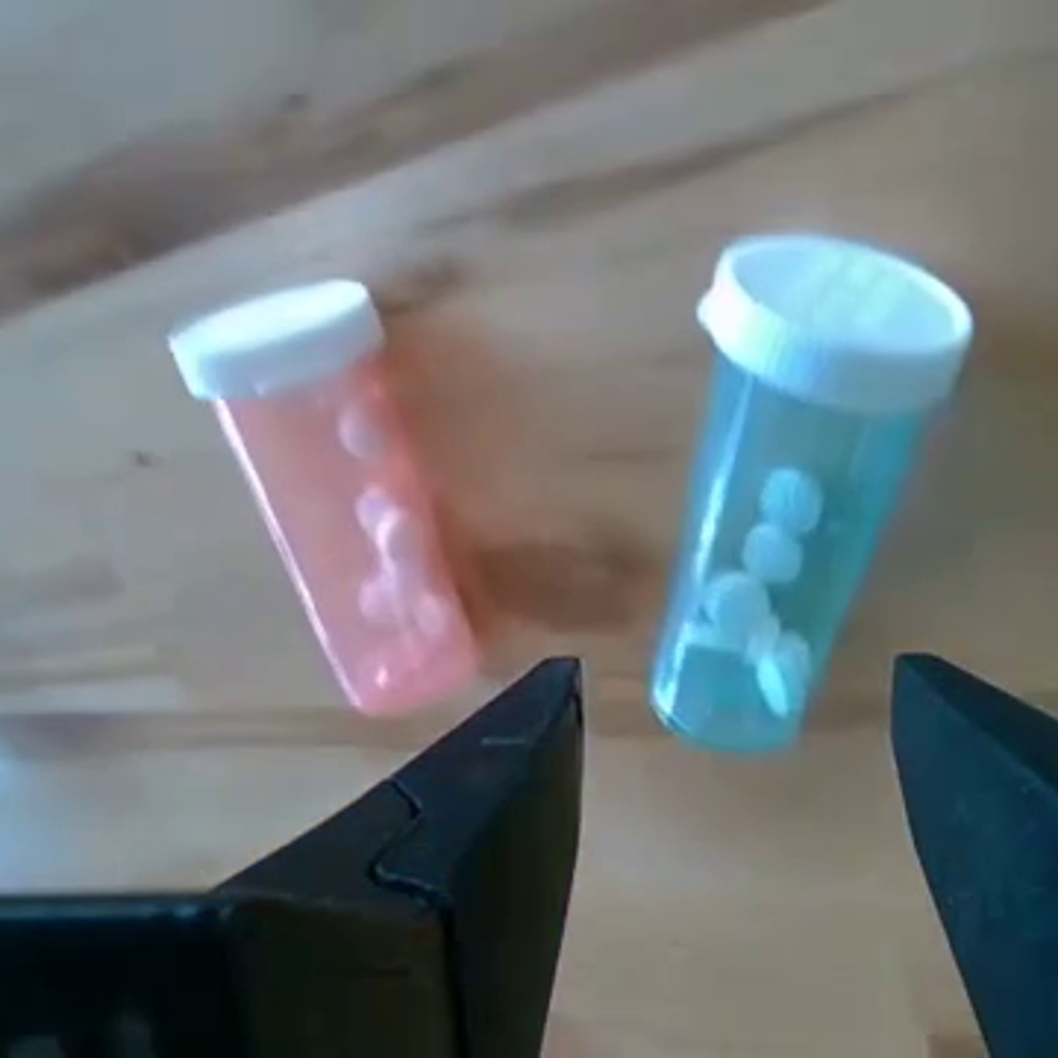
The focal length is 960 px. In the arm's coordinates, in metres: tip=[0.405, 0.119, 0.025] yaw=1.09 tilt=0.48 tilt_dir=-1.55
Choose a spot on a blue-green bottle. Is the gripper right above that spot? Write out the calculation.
Blue-green bottle: at (789, 504)
Spot straight below the gripper: (786, 636)
Error right in the picture ~ -0.001 m
Error up in the picture ~ 0.020 m
Picture right, in the arm's axes = (cos(yaw), sin(yaw)) = (cos(1.09), sin(1.09)) = (0.462, 0.887)
Picture up, in the arm's axes = (-sin(yaw), cos(yaw)) = (-0.887, 0.462)
Move = error right * picture right + error up * picture up = -0.001 * (0.462, 0.887) + 0.020 * (-0.887, 0.462) = (-0.018, 0.008) m
New position = tip + move = (0.405, 0.119) + (-0.018, 0.008) = (0.387, 0.127) m
Distance to move = sqrt((-0.018)**2 + 0.008**2) = 0.01970 m
Lined up (within 0.02 m)? 0.01970 < 0.02, so yes
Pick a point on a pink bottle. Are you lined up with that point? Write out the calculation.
Pink bottle: at (330, 492)
Spot straight below the gripper: (786, 636)
Error right in the picture ~ -0.072 m
Error up in the picture ~ 0.003 m
Picture right, in the arm's axes = (cos(yaw), sin(yaw)) = (cos(1.09), sin(1.09)) = (0.462, 0.887)
Picture up, in the arm's axes = (-sin(yaw), cos(yaw)) = (-0.887, 0.462)
Move = error right * picture right + error up * picture up = -0.072 * (0.462, 0.887) + 0.003 * (-0.887, 0.462) = (-0.036, -0.062) m
New position = tip + move = (0.405, 0.119) + (-0.036, -0.062) = (0.369, 0.057) m
Distance to move = sqrt((-0.036)**2 + (-0.062)**2) = 0.072 m
Lined up (within 0.02 m)? 0.072 >= 0.02, so no
